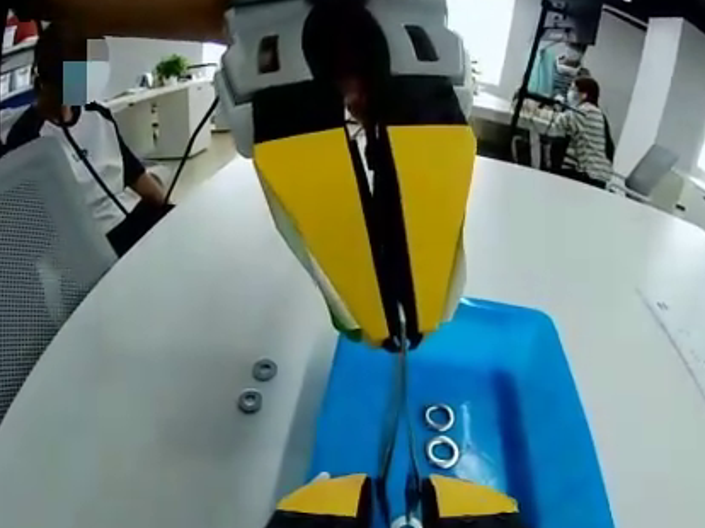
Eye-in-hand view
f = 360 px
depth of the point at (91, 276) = 288 millimeters
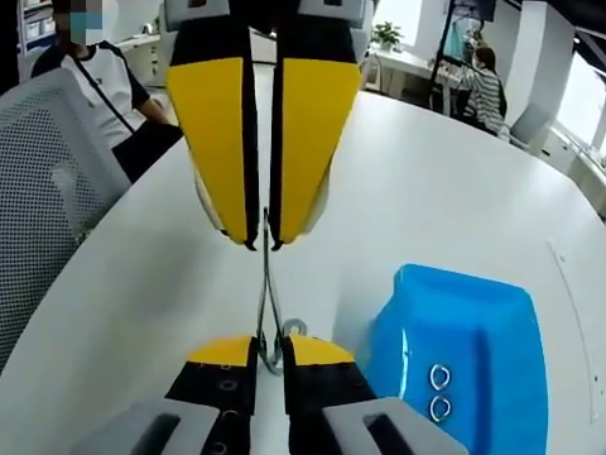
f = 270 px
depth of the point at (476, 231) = 271 millimeters
